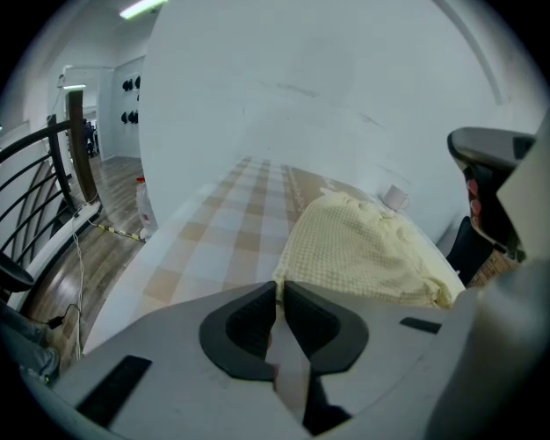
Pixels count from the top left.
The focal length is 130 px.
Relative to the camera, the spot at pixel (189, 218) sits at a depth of 16.3cm.
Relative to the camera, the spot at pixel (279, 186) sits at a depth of 31.5cm.
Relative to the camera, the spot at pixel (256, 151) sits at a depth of 47.8cm.
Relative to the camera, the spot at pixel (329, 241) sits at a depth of 18.9cm.
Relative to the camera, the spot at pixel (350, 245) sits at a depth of 19.3cm.
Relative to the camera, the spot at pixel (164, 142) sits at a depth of 43.9cm.
